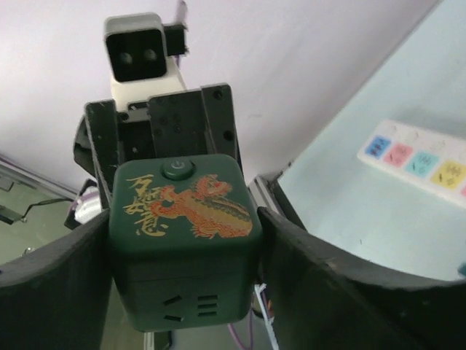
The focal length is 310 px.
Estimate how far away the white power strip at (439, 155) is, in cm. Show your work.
Actual span ≈ 8.0 cm
Edges: (425, 189), (449, 135)
Span in pixels = sqrt((449 - 425)^2 + (189 - 135)^2) = 59 px
Depth = focal length * actual span / span in pixels = 310 * 8.0 / 59 = 42.0 cm
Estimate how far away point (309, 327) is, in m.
0.084
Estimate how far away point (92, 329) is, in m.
0.104
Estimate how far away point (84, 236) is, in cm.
10.1
